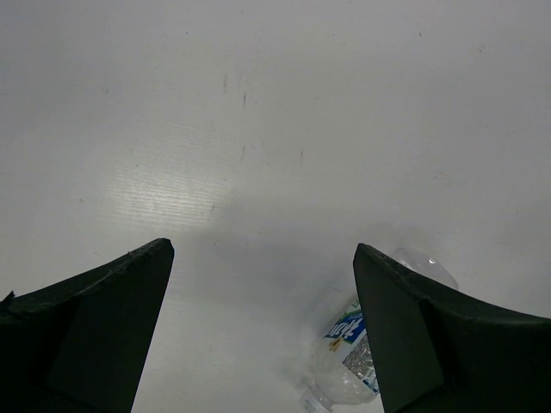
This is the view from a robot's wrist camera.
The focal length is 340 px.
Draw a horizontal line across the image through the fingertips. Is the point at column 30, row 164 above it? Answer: Yes.
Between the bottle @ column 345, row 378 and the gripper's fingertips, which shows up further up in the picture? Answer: In the picture, the gripper's fingertips appear further up.
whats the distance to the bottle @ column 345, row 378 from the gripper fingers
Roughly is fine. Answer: About 226 mm straight-line.
